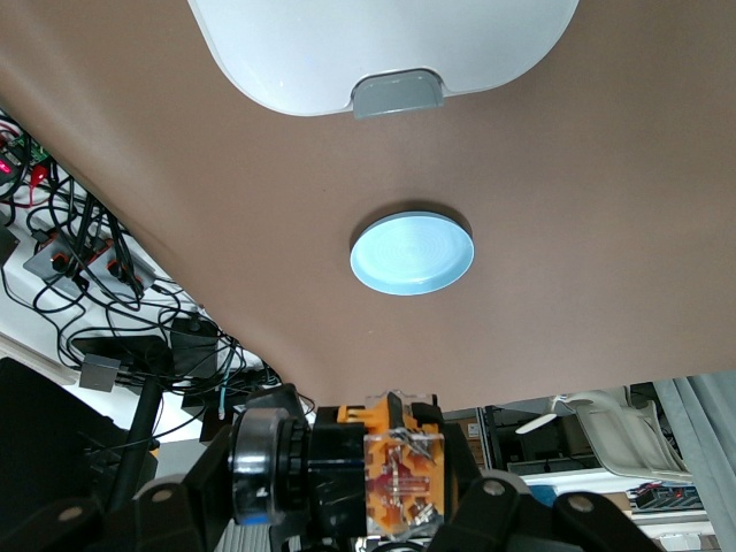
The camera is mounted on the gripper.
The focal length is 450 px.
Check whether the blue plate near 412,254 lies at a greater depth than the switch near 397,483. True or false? True.
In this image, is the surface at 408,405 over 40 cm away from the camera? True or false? False.
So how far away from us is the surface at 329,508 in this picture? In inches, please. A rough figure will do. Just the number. 5
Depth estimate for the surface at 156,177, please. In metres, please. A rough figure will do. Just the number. 0.56
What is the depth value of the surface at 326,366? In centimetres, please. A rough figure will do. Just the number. 100
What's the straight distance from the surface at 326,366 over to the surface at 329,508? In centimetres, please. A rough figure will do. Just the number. 89
